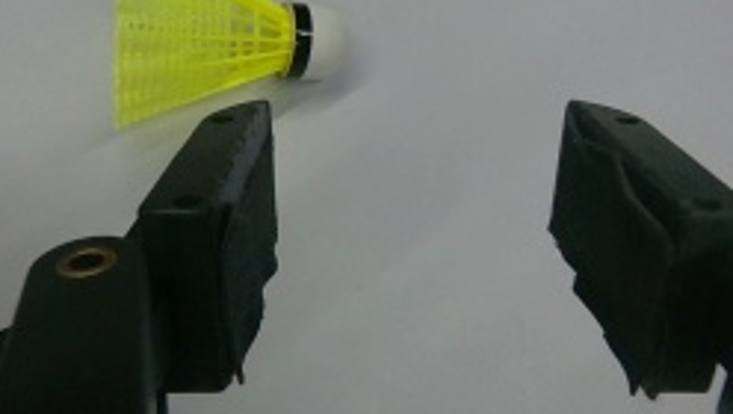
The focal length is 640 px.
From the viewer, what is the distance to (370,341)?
21.6 centimetres

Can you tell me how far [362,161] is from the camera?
231 mm

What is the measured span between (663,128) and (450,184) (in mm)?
89

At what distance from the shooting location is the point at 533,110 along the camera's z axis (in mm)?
243

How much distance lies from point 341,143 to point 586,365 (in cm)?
11.5

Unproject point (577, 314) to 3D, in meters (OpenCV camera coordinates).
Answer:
(0.074, 0.037, 0.225)

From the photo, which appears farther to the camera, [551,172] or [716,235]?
[551,172]

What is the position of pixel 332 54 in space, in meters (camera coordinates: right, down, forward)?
(-0.012, -0.053, 0.221)

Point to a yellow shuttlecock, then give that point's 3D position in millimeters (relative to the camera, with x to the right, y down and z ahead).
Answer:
(220, 31), at (-46, -55, 198)

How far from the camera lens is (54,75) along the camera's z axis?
0.748 ft

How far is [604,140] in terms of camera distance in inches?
3.71

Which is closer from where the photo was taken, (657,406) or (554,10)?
(657,406)

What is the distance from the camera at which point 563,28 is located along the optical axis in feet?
0.831

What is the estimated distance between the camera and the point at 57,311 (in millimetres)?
67

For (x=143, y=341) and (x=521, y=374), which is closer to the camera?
(x=143, y=341)

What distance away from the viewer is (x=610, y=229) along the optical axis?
0.294ft

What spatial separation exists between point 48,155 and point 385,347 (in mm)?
133

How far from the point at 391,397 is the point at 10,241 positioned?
135mm
